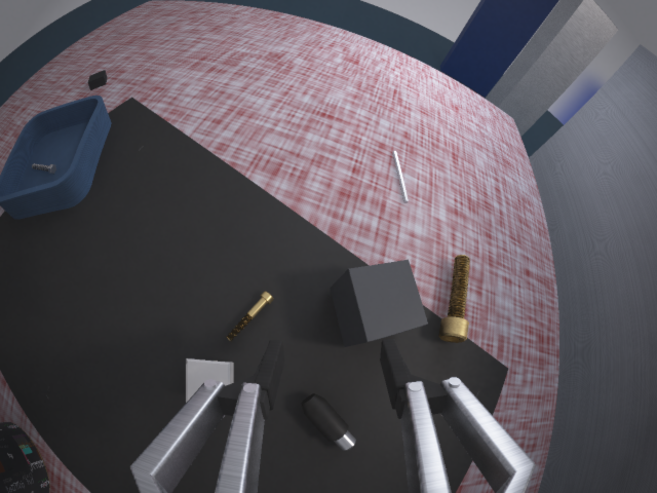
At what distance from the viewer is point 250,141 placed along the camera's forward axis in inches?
9.75

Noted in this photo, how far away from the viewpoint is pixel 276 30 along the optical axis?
1.232ft

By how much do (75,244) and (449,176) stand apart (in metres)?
0.402

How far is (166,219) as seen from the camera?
193mm

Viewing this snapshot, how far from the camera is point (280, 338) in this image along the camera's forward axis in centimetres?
18.2

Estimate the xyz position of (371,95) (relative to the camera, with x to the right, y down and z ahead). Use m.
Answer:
(0.060, -0.213, 0.338)

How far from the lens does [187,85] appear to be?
10.36 inches

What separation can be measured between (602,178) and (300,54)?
0.600 meters

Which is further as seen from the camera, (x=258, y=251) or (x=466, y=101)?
(x=466, y=101)

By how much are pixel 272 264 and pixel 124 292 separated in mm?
119

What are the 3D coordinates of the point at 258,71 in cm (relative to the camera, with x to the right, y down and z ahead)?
(-9.4, -23.5, 30.3)

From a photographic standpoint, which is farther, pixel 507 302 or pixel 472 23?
pixel 472 23

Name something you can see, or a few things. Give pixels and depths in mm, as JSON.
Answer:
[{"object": "cube", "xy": [205, 372], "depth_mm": 135}, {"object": "tray", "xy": [55, 152], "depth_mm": 178}, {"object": "bolt", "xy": [252, 313], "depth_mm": 176}, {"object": "block", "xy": [377, 302], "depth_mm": 164}]

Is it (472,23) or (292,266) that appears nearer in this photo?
(292,266)

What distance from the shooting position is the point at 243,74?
0.964 feet

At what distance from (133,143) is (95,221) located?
0.092 m

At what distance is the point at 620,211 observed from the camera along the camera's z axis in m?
0.273

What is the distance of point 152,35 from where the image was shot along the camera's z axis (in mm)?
305
